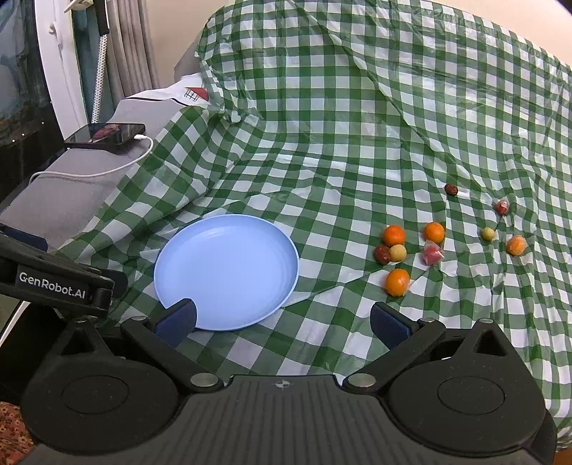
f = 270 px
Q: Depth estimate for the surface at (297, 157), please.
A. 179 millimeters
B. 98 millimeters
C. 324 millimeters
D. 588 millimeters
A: D. 588 millimeters
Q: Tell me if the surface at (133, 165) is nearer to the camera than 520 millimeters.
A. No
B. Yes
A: B. Yes
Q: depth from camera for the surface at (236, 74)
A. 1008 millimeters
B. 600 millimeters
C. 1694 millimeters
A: B. 600 millimeters
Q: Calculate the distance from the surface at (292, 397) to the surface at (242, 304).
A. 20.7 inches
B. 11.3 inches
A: B. 11.3 inches
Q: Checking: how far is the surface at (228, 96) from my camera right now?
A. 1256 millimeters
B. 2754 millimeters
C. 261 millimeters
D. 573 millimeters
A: D. 573 millimeters
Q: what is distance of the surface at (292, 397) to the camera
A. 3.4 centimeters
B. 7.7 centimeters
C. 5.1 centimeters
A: C. 5.1 centimeters
